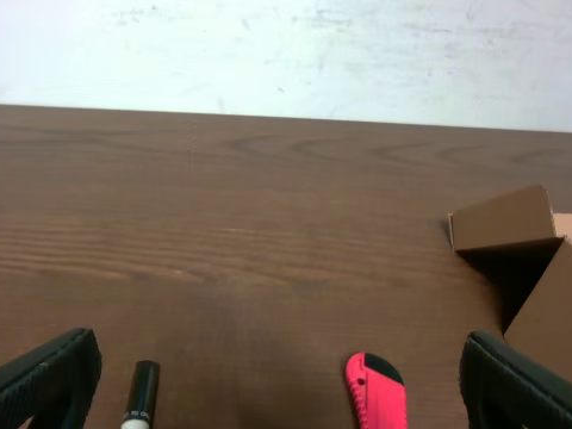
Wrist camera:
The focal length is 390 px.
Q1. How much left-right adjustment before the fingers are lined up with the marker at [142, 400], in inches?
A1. 3.1 inches to the left to line up with the marker at [142, 400].

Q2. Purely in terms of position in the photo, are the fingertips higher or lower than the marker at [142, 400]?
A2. In the photo, the fingertips appear higher than the marker at [142, 400].

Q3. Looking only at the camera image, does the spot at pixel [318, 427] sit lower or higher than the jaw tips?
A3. The spot at pixel [318, 427] is lower in the camera image.

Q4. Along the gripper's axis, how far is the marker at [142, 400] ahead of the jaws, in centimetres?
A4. Approximately 8.5 centimetres.

